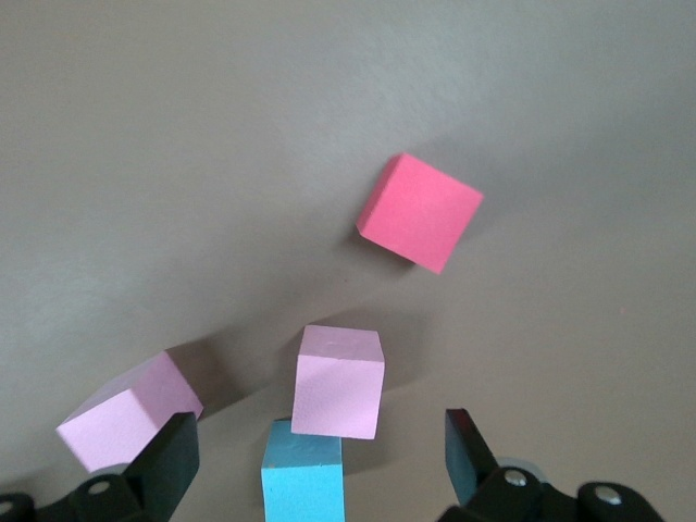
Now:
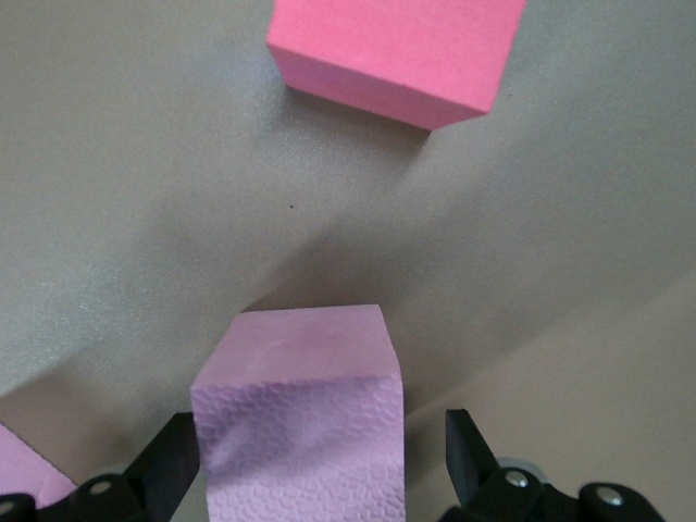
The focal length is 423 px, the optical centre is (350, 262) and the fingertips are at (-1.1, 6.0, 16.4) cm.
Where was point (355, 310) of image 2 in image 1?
[365, 332]
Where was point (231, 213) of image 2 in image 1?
[312, 275]
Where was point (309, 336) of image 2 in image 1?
[344, 342]
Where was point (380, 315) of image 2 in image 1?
[377, 337]
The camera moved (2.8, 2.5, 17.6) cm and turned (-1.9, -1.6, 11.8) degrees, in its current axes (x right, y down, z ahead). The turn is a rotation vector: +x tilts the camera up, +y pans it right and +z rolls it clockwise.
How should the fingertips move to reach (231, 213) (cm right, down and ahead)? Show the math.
Match in image 1: (312, 275)
Lens distortion: small
Corrected for the turn = (312, 275) rotated by (1.9, 1.6, -11.8) degrees = (326, 267)
Parallax in x = 326 - 231 = 95 px
Pixels from centre = 326 - 350 = -24 px
Depth = (focal length * move right - pixels from centre * move ahead) / parallax = (423 * 2.8 - (-24) * 17.6) / 95 = (1184.4 - (-422.4)) / 95 = 1606.8 / 95 = 16.9 cm
Right of the camera = (x - centre x) * depth / focal length = (231 - 350) * 16.9 / 423 = -4.8 cm
Down from the camera = (y - centre y) * depth / focal length = (213 - 262) * 16.9 / 423 = -2.0 cm
Offset = (right, down, depth) - fingertips = (-4.8, -2.0, 16.9) - (-1.1, 6.0, 16.4) = (-3.7, -8.0, 0.5) cm
Between the fingers? no
